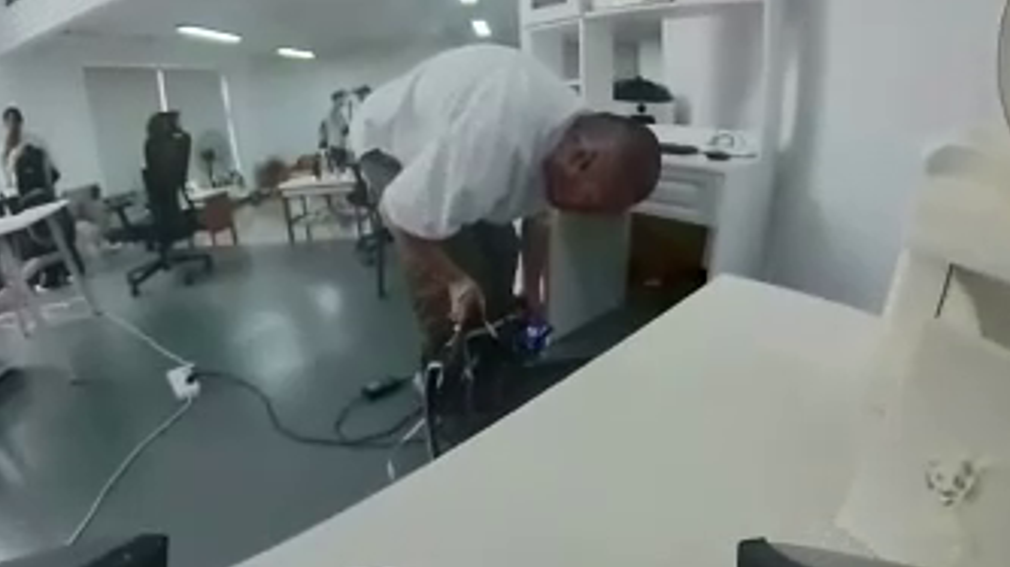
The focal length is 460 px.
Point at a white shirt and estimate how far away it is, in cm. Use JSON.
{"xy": [471, 122], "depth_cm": 90.6}
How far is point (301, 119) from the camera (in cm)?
484.5
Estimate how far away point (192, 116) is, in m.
4.465
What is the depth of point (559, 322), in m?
1.830
